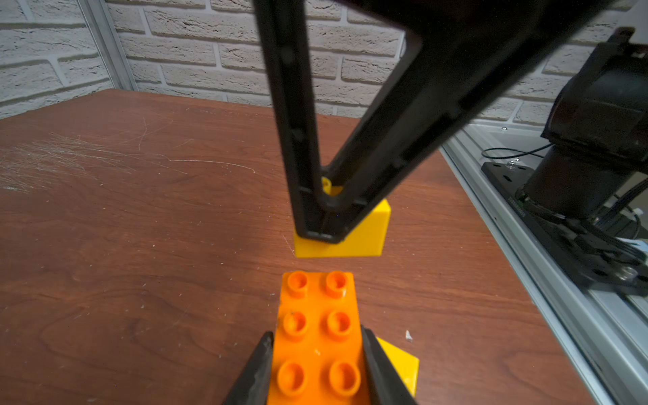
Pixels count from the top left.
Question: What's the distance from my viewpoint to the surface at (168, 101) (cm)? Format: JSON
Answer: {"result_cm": 46.9}

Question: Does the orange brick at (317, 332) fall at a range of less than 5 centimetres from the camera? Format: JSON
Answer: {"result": false}

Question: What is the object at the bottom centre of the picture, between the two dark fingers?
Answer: It is an orange toy building brick with round studs on top.

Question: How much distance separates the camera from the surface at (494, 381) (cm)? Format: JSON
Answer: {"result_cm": 13.4}

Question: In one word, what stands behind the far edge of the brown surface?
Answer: Wall

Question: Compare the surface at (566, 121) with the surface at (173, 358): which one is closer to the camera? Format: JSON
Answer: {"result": "surface at (173, 358)"}

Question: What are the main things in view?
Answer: Toy bricks, black gripper parts, wooden surface, white wall

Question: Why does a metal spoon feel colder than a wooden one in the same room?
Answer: Metal conducts heat away from your hand faster than wood does.

